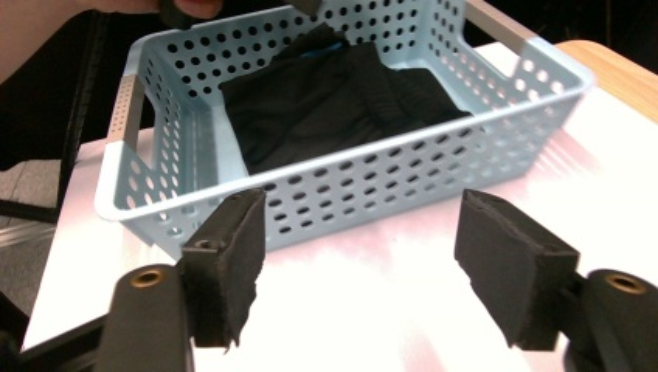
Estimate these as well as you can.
<question>Point to the cloth, then give the depth in cm.</question>
<answer>column 334, row 99, 31 cm</answer>
<question>Give an estimate of the distance between the basket wall at column 348, row 186 and pixel column 647, row 196. Round it.</question>
<answer>My estimate is 22 cm.</answer>
<question>Compute the depth of pixel column 247, row 290 in camera coordinates. Round it.</question>
<answer>Looks like 8 cm.</answer>
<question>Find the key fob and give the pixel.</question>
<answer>I don't see any key fob in this image.</answer>
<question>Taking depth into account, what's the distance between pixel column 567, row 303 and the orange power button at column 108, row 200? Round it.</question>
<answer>I don't see an orange power button.</answer>
